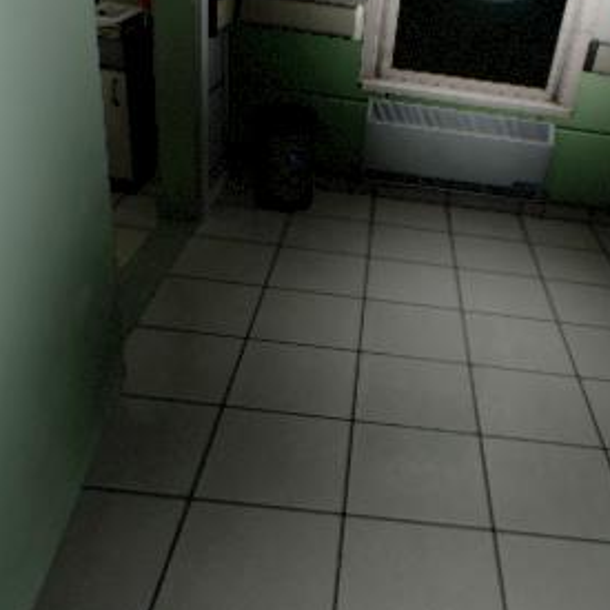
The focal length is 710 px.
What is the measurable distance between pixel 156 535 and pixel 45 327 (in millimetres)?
731

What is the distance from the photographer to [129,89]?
4211 millimetres

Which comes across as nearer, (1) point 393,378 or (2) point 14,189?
(2) point 14,189

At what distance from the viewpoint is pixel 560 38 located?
14.4 feet

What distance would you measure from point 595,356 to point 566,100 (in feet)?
6.35

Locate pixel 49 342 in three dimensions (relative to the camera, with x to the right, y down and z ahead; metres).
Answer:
(-0.65, 0.11, 1.95)

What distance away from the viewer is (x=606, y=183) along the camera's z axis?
464cm

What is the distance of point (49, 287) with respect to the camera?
6.32 ft

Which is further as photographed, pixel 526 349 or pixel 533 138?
pixel 533 138

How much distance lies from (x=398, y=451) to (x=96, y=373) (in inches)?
42.6

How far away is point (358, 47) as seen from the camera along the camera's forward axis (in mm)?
4471

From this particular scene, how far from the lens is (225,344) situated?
3138mm

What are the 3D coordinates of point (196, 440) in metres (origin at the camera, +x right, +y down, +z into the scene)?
(-0.37, 0.50, 2.58)

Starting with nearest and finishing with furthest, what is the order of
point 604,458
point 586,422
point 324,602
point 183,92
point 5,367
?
point 5,367 → point 324,602 → point 604,458 → point 586,422 → point 183,92

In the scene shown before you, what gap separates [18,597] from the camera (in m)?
1.80

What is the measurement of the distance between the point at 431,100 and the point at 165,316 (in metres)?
2.33

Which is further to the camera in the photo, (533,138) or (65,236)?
(533,138)

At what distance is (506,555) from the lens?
216 cm

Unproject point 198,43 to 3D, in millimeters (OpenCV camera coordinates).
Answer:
(-507, -1304, 3783)

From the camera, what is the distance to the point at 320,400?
283 centimetres

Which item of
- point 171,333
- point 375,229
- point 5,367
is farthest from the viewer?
point 375,229

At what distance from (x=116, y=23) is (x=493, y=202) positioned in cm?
253

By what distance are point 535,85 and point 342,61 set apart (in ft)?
4.09
